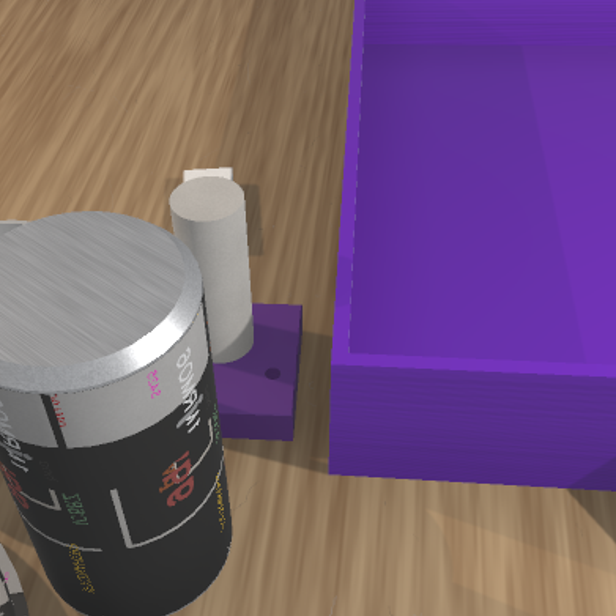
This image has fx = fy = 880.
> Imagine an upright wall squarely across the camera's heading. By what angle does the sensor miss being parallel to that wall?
43 deg
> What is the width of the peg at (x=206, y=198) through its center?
2.6 centimetres
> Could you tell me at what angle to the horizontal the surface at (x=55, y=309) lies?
0 deg
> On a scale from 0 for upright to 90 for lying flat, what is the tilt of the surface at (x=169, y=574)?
0 deg
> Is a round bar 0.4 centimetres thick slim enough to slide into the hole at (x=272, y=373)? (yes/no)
Yes
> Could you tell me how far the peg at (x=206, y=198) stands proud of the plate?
7.0 centimetres
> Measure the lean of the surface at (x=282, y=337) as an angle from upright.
90 deg
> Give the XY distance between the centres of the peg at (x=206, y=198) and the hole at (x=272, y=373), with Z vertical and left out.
2.8 centimetres
